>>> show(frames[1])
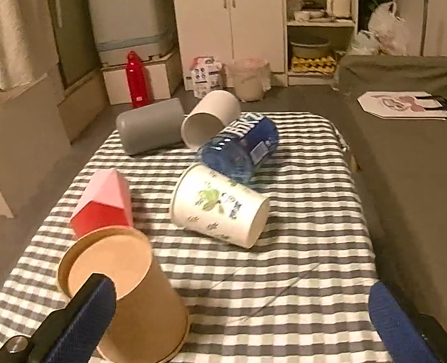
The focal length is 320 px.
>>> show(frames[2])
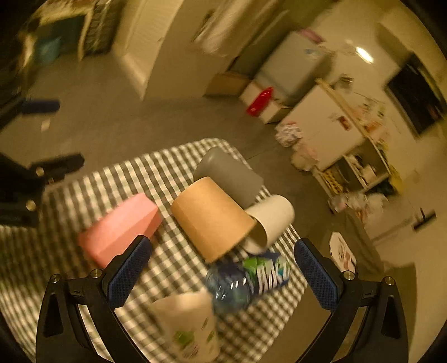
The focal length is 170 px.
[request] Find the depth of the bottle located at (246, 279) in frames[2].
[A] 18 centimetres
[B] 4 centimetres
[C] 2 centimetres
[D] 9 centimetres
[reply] A
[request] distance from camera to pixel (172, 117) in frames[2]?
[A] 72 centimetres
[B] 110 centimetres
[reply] B
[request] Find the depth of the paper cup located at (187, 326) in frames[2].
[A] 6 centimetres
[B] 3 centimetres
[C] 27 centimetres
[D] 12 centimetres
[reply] D
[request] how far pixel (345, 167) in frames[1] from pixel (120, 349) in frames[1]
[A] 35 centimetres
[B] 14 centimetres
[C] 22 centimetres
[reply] A
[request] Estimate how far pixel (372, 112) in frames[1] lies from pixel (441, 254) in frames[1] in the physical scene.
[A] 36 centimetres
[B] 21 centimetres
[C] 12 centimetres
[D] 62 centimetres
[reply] D
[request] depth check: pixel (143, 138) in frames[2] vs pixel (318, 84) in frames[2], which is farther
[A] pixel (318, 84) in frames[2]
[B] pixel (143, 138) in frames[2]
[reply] A
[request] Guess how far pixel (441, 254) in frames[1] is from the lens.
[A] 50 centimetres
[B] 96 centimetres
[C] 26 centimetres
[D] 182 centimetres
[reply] A
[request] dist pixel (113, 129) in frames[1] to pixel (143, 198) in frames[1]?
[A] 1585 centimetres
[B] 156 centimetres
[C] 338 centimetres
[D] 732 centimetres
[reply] B
